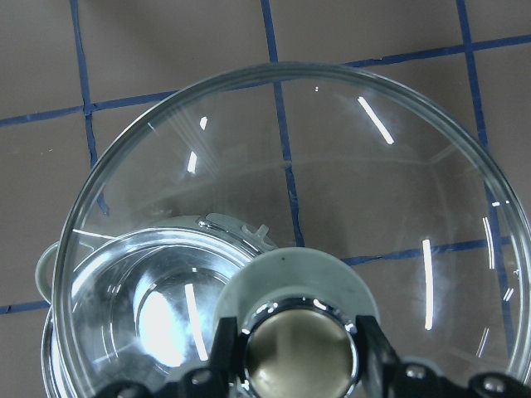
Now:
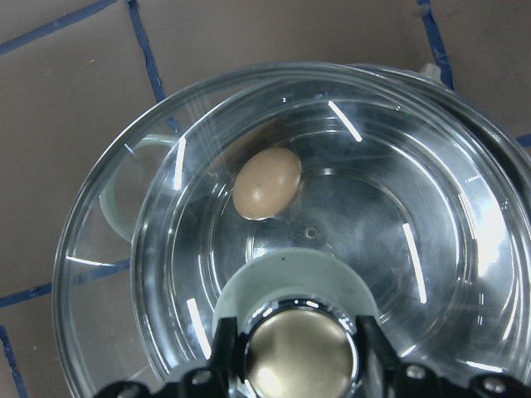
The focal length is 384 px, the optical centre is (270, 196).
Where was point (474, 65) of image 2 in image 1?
[314, 207]
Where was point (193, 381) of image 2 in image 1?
on the gripper
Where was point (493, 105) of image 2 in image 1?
[321, 236]
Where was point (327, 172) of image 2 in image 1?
[194, 270]
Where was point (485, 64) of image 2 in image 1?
[320, 208]
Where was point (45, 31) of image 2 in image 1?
[18, 121]
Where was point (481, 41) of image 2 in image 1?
[320, 192]
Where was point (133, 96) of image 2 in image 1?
[77, 182]
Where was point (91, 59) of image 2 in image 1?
[50, 148]
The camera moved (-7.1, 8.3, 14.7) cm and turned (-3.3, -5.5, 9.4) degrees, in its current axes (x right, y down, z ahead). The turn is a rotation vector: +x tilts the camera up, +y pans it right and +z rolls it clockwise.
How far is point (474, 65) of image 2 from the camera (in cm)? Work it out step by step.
Match in image 1: (314, 207)
Lens distortion: small
With the camera's turn undone = (314, 207) rotated by (3.3, 5.5, -9.4) degrees = (351, 174)
Shift in x = 351 - 474 = -123 px
Pixels from centre = 351 - 270 = 81 px
Depth = (focal length * move right - pixels from centre * move ahead) / shift = (384 * (-7.1) - 81 * 14.7) / (-123) = (-2726.4 - 1190.7) / (-123) = -3917.1 / (-123) = 31.8 cm
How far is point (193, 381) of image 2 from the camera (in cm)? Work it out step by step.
Match in image 1: it moves with the camera, so can't triangulate
Depth by eye ~ 10.9 cm
